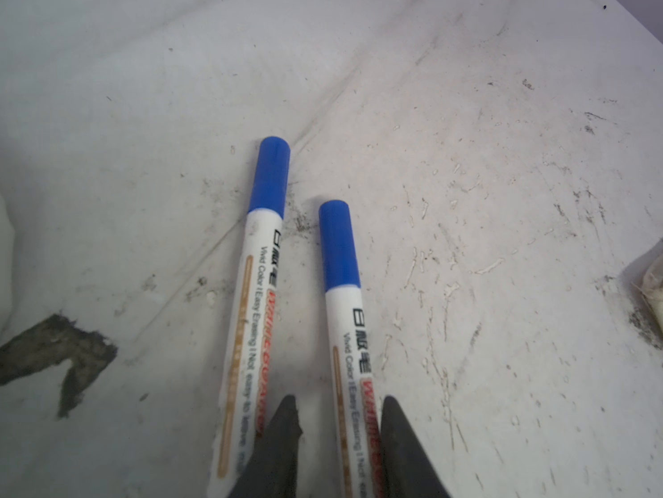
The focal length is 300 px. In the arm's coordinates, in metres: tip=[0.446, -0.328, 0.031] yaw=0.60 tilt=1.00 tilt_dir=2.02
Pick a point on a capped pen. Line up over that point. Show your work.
Capped pen: pixel (346, 332)
Going straight down, the gripper lands at: (339, 417)
Offset right in the picture ≈ 0.001 m
Offset up in the picture ≈ 0.023 m
Picture right, in the arm's axes = (cos(yaw), sin(yaw)) = (cos(0.60), sin(0.60)) = (0.825, 0.565)
Picture up, in the arm's axes = (-sin(yaw), cos(yaw)) = (-0.565, 0.825)
Move = offset right × picture right + offset up × picture up = 0.001 × (0.825, 0.565) + 0.023 × (-0.565, 0.825) = (-0.012, 0.020) m
Target = tip + move = (0.446, -0.328) + (-0.012, 0.020) = (0.434, -0.308) m
Length of the move = √((-0.012)² + 0.020²) = 0.023 m
Lined up before the move (within 0.02 m)? 0.023 ≥ 0.02, so no
